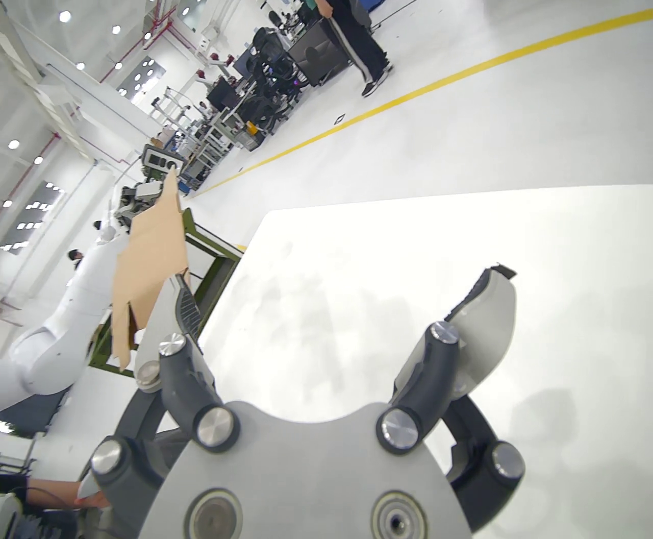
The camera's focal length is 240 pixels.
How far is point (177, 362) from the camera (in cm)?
6.8
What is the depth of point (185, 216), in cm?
90.9
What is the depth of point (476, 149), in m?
1.072
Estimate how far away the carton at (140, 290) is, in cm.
27.3
